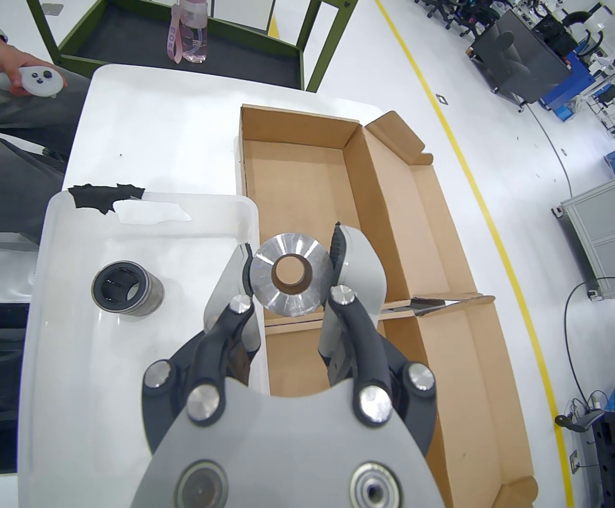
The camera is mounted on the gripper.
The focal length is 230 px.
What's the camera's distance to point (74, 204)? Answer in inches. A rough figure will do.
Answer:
approximately 9 in
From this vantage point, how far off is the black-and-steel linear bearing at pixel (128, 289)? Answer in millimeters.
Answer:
approximately 259 mm
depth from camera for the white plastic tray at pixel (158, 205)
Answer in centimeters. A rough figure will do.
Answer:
approximately 25 cm
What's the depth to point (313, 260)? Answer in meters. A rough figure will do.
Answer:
approximately 0.12 m
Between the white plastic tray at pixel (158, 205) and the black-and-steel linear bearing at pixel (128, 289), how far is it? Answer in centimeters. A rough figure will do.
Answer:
approximately 10 cm
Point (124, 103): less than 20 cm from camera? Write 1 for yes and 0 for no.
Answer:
0
